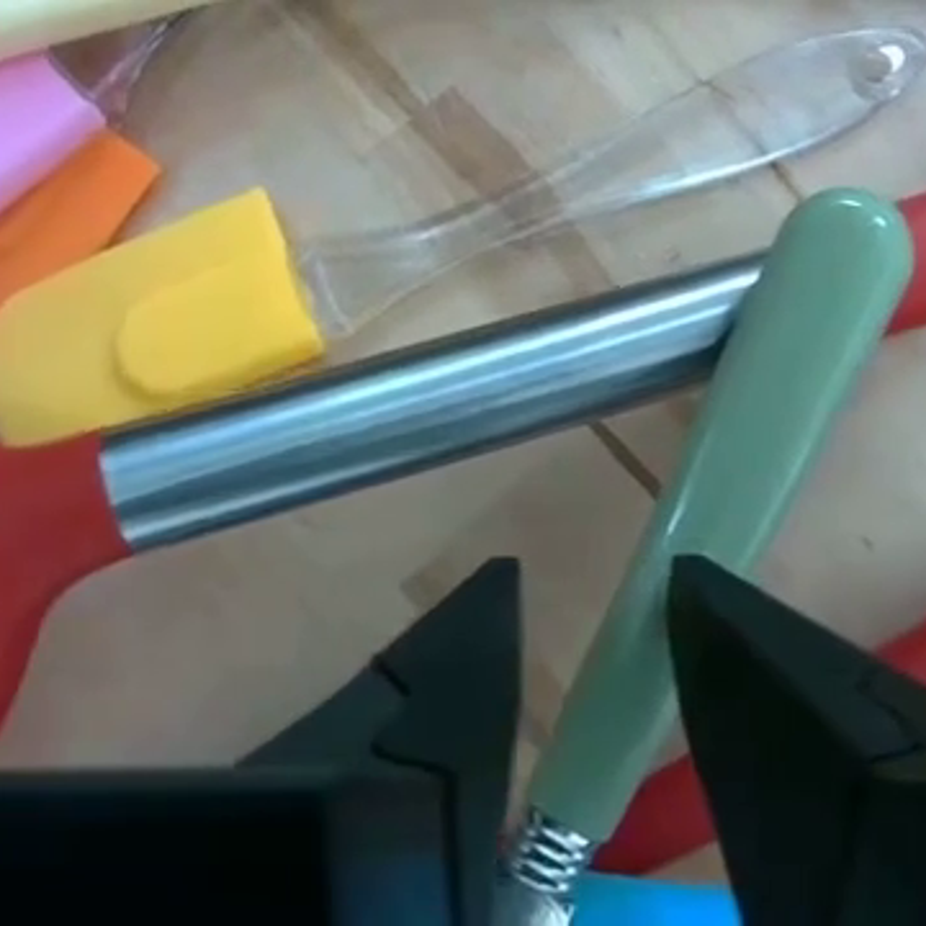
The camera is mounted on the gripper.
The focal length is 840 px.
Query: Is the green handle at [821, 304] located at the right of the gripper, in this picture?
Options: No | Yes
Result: Yes
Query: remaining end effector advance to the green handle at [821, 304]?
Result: 18 millimeters
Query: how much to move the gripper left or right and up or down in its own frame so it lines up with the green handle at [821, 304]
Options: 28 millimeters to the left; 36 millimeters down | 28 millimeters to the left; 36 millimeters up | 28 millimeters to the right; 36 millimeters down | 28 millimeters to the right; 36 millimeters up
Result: 28 millimeters to the right; 36 millimeters up
